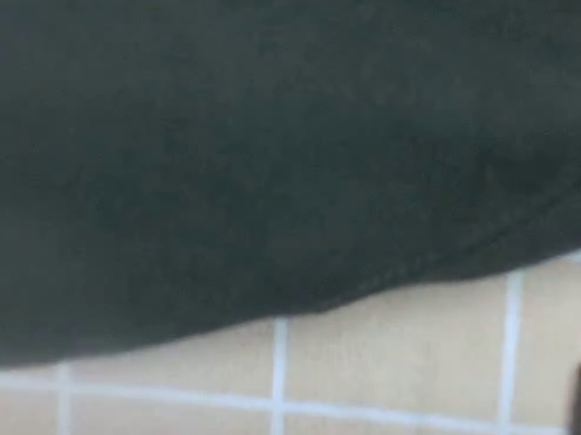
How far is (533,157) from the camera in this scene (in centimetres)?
21.1

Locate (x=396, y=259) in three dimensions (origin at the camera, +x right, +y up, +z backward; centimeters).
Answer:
(2.2, -0.9, -22.0)

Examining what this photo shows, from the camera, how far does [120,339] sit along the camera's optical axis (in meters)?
0.233

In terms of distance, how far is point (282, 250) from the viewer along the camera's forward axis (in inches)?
8.76

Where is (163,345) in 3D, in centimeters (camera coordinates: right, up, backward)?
(-2.8, -2.8, -23.2)

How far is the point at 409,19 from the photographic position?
0.208 metres

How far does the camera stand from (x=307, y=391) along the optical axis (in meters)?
0.231

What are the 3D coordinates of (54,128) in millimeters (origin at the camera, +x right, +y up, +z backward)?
(-50, 19, -223)

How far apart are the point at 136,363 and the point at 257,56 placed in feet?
0.239

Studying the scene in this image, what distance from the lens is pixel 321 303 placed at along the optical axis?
22.4cm

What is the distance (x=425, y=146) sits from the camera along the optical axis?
8.40 inches

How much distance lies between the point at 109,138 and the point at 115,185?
10 mm

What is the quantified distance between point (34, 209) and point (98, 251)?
0.054 ft

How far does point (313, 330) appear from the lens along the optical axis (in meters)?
0.227

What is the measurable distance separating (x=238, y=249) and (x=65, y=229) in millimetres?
38

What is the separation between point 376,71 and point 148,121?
48mm

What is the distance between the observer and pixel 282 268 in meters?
0.224

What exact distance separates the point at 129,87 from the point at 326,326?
0.065m
